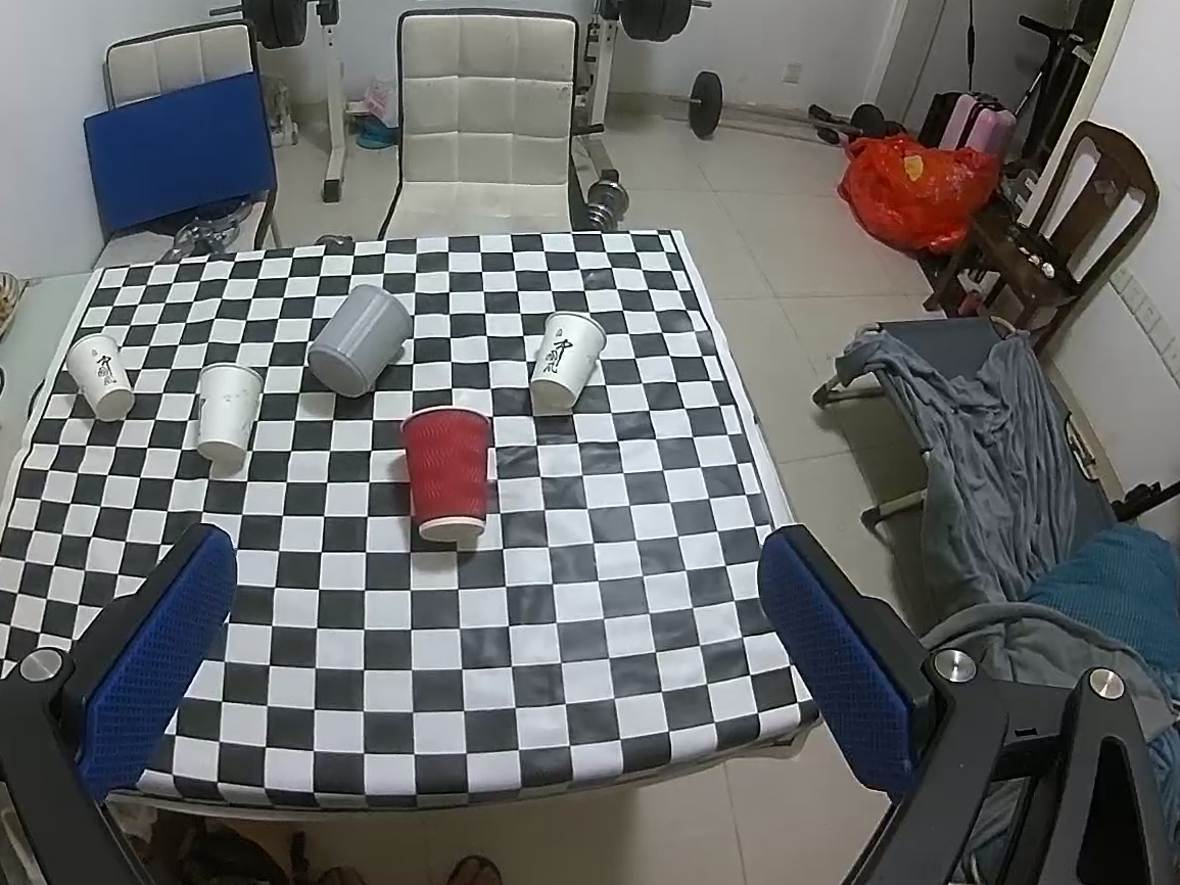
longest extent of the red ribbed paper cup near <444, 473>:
12.4 centimeters.
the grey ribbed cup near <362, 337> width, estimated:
8.2 centimeters.
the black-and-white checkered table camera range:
48.3 centimeters.
